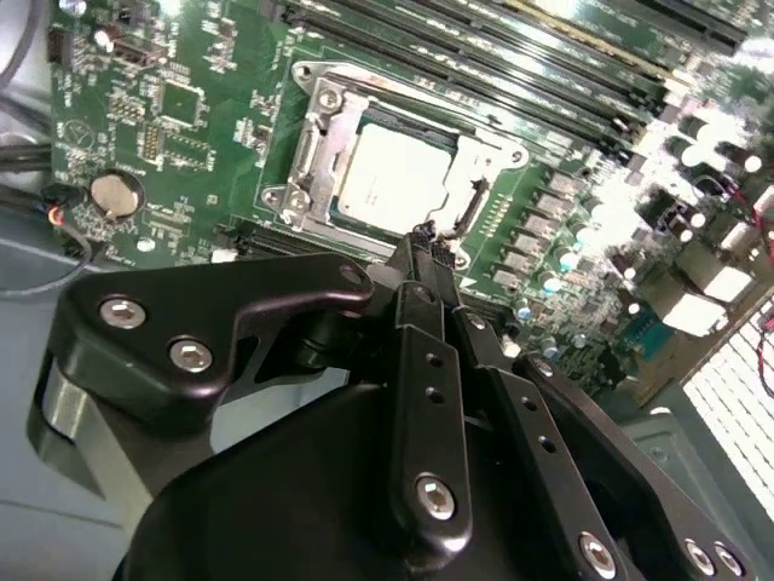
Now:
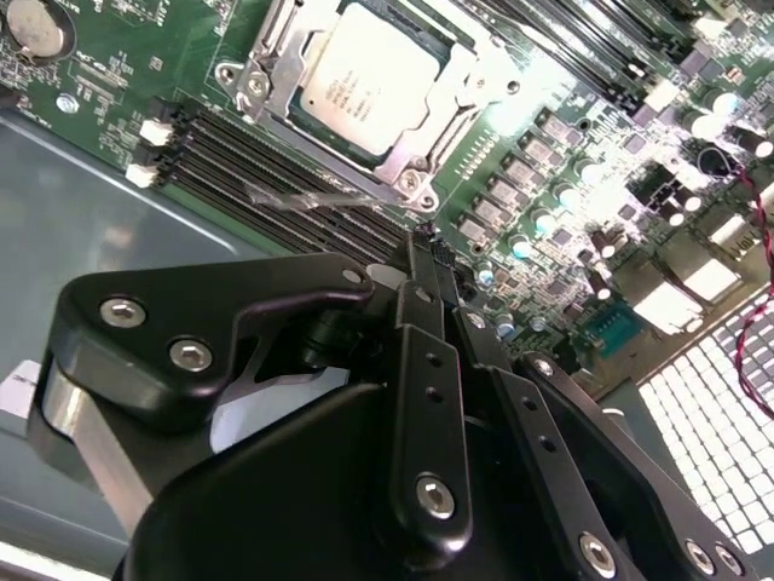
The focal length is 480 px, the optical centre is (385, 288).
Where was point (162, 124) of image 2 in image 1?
[229, 250]
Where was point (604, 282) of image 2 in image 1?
[631, 296]
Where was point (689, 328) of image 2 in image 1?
[718, 327]
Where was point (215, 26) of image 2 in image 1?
[256, 161]
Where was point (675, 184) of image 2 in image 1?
[678, 208]
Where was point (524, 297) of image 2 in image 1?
[561, 321]
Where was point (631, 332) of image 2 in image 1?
[666, 335]
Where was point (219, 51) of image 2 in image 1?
[262, 179]
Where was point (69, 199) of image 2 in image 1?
hidden
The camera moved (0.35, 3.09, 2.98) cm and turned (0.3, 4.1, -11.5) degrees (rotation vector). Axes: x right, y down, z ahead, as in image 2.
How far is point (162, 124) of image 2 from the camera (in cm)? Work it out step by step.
In image 1: (229, 250)
Lens distortion: small
With the camera's turn undone = (229, 250) rotated by (-0.3, -4.1, 11.5) degrees = (201, 217)
Disparity in y = 217 - 124 = 93 px
Pixels from centre = 217 - 288 = -71 px
Depth = (focal length * move down - pixels from centre * move ahead) / disparity = (480 * 3.09 - (-71) * 2.98) / 93 = (1483.2 - (-211.58)) / 93 = 1694.78 / 93 = 18.2 cm
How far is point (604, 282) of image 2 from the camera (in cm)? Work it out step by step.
In image 1: (631, 296)
Lens distortion: small
With the camera's turn undone = (631, 296) rotated by (-0.3, -4.1, 11.5) degrees = (583, 342)
Disparity in y = 342 - 282 = 60 px
Pixels from centre = 342 - 288 = 54 px
Depth = (focal length * move down - pixels from centre * move ahead) / disparity = (480 * 3.09 - 54 * 2.98) / 60 = (1483.2 - 160.92) / 60 = 1322.28 / 60 = 22.0 cm
